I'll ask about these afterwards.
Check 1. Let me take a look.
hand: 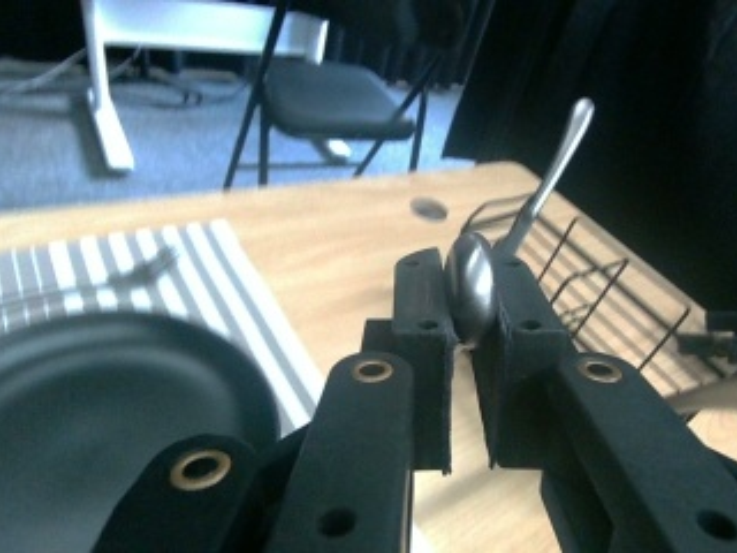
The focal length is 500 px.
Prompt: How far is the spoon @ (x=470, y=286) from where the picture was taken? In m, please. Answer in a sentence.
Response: It's 0.09m away.

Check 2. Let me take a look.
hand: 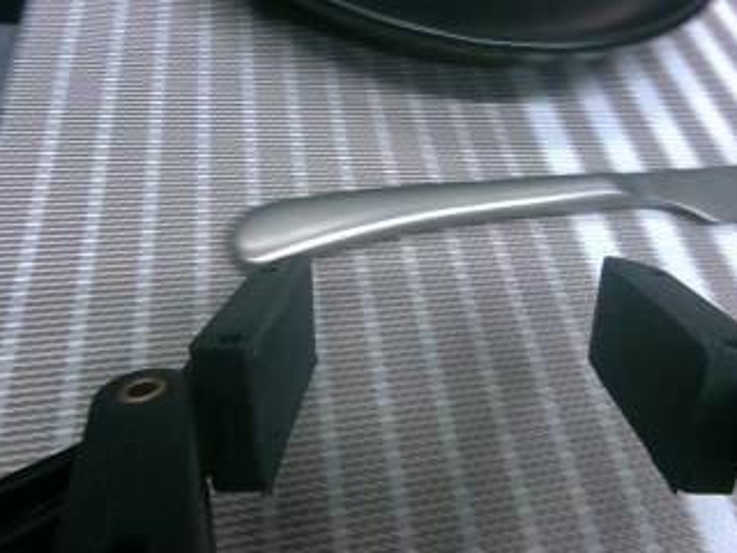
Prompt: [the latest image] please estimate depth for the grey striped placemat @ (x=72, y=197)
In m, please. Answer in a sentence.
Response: That's 0.13m.

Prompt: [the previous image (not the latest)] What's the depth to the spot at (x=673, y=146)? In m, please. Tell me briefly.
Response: 1.31m.

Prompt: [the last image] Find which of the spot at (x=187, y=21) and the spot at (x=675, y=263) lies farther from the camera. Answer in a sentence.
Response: I think the spot at (x=187, y=21).

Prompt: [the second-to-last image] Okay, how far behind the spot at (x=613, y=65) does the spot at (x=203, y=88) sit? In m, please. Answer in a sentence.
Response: I'd say 0.72m.

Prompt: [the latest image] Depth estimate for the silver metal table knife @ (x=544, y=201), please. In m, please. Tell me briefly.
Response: Estimated at 0.14m.

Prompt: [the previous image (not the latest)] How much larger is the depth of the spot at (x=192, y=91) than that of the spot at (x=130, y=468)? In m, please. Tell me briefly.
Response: Roughly 1.77m farther from the camera.

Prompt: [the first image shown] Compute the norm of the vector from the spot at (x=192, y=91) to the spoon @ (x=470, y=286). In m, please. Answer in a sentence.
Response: It comes to 2.25m.

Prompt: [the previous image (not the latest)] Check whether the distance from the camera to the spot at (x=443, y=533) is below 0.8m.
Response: yes

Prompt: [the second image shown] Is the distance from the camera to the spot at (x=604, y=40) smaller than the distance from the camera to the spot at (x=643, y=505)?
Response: no

